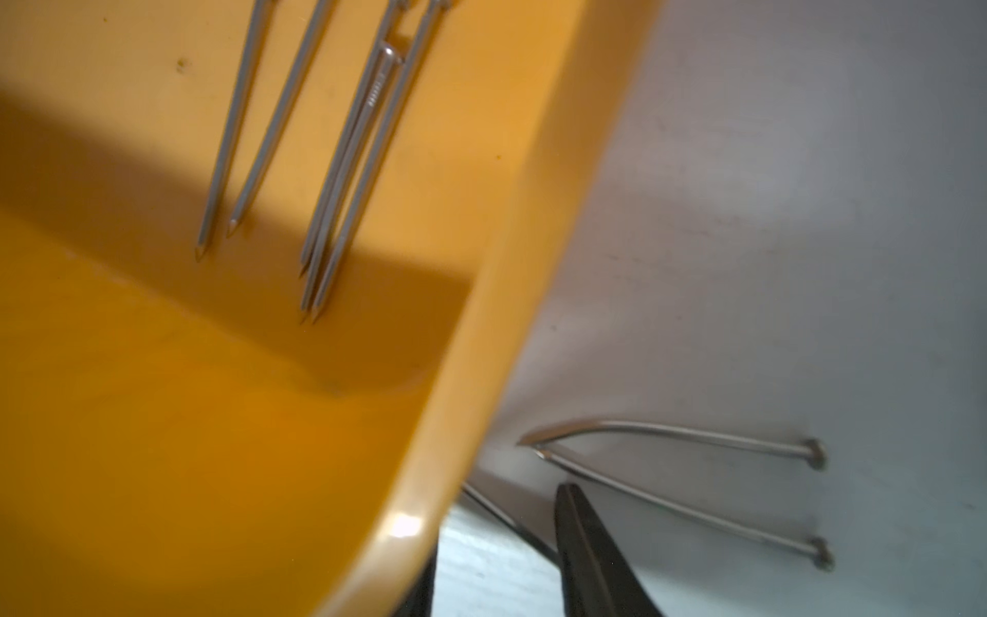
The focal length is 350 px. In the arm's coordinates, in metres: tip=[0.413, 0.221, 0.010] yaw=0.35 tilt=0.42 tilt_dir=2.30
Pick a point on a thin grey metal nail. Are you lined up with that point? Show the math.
Thin grey metal nail: pixel (269, 148)
Spot straight below the gripper: (497, 499)
Error right in the picture ≈ -0.069 m
Error up in the picture ≈ 0.092 m
Picture right, in the arm's axes = (cos(yaw), sin(yaw)) = (cos(0.35), sin(0.35)) = (0.939, 0.343)
Picture up, in the arm's axes = (-sin(yaw), cos(yaw)) = (-0.343, 0.939)
Move = error right * picture right + error up * picture up = -0.069 * (0.939, 0.343) + 0.092 * (-0.343, 0.939) = (-0.096, 0.063) m
Goal = tip + move = (0.413, 0.221) + (-0.096, 0.063) = (0.317, 0.284) m
Distance to move = sqrt((-0.096)^2 + 0.063^2) = 0.115 m
Lined up (within 0.02 m)? 0.115 >= 0.02, so no
